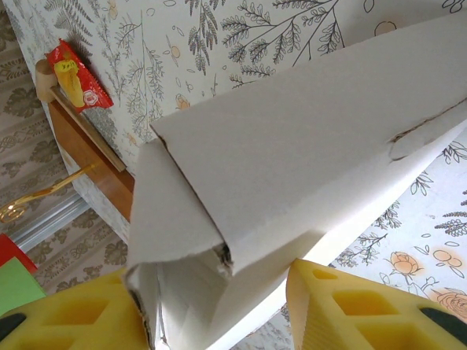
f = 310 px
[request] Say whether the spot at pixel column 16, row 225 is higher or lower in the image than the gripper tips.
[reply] higher
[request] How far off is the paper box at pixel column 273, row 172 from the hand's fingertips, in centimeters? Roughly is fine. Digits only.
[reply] 4
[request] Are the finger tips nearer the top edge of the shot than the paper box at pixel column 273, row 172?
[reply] no
